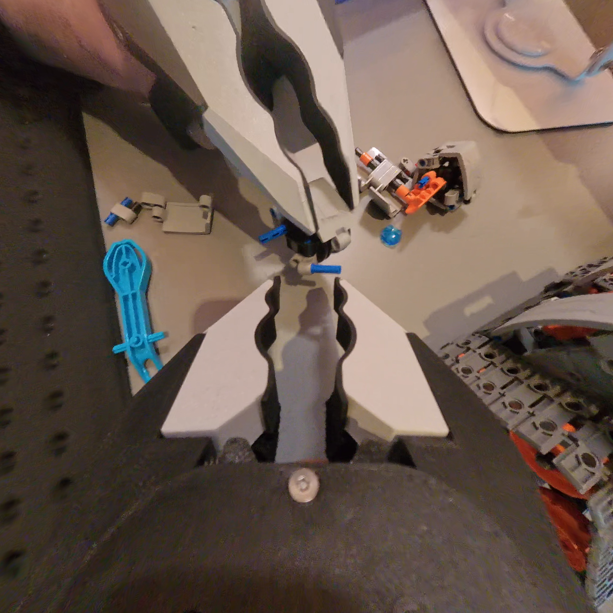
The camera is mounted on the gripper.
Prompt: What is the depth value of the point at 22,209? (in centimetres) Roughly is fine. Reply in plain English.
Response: The point at 22,209 appears at a camera distance of 16 centimeters.

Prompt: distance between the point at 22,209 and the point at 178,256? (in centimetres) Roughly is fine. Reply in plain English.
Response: The segment joining the point at 22,209 and the point at 178,256 has a length of 9 centimeters.

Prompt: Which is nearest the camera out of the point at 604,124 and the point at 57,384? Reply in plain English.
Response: The nearer to the camera, of the point at 604,124 and the point at 57,384, is the point at 57,384.

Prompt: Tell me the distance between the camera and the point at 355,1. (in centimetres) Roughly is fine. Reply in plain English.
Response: The picture puts the point at 355,1 at a depth of 27 centimeters.

